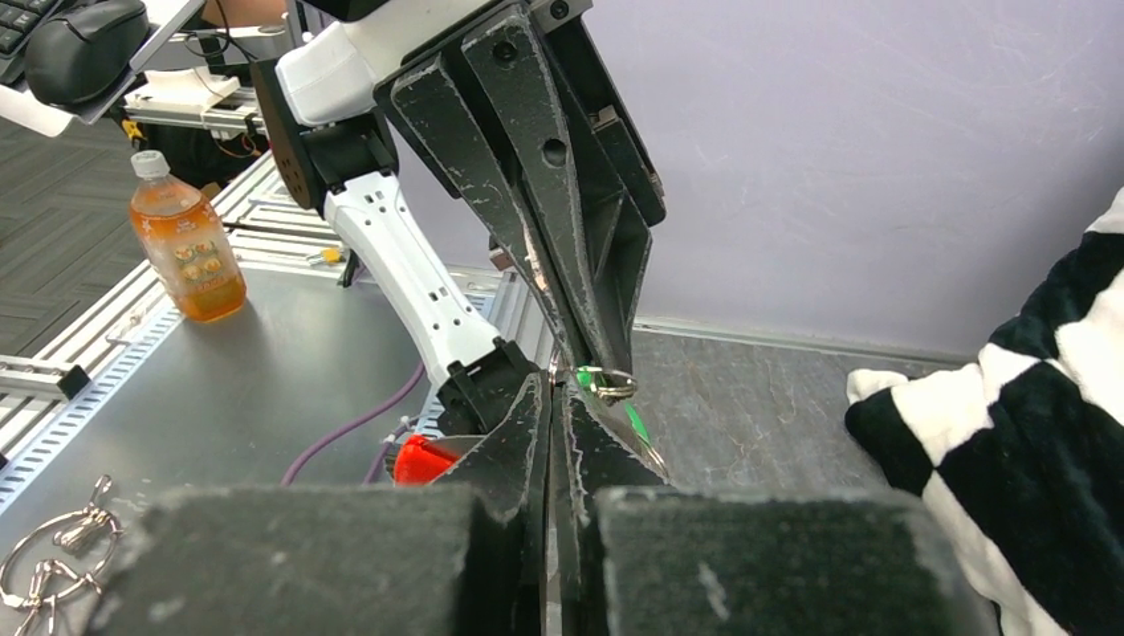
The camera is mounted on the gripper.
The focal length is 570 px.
I need the actual distance from the orange bottle near (176, 224) to the checkered blanket near (993, 436), not the on-screen one.
32.1 inches.
The orange bottle near (176, 224) — how wide is it in reality?
3.3 inches.
wondering how long the orange bottle near (176, 224) is
7.9 inches.
Where along the depth axis is the checkered blanket near (993, 436), counting from the camera?
18.4 inches.
What distance is the orange bottle near (176, 224) from the camera at?
24.5 inches.
